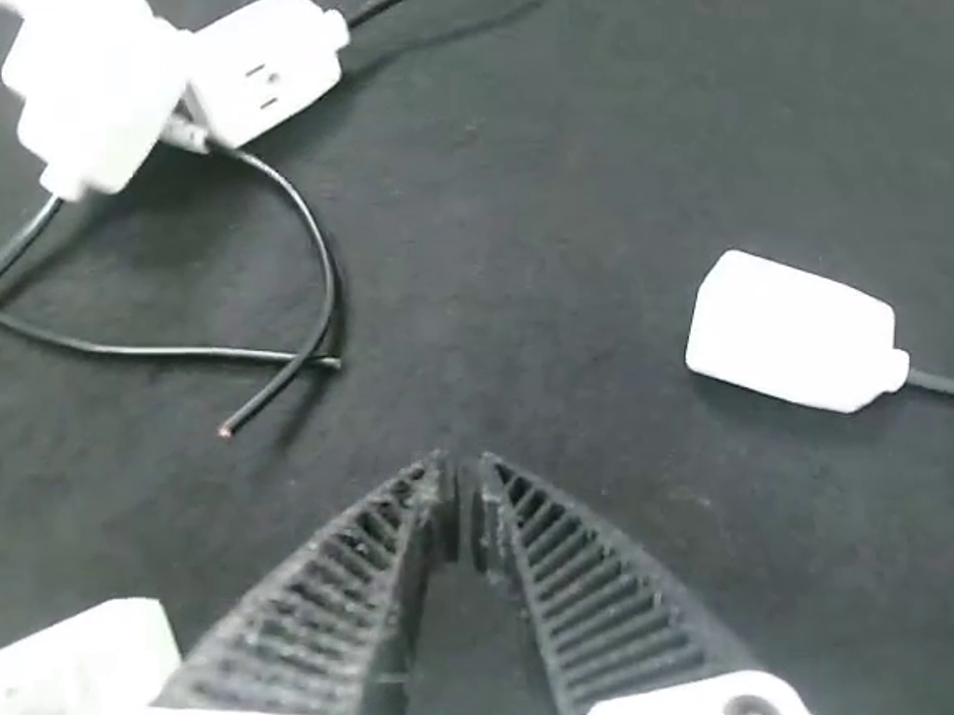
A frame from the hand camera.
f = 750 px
Query: The white plug block @ (782,331), length end to end in meters? Answer in JSON.
Result: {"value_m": 0.055}
Query: How wide is the white plug block @ (782,331) where the fingers would close on it in meters? Answer in JSON.
Result: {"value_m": 0.033}
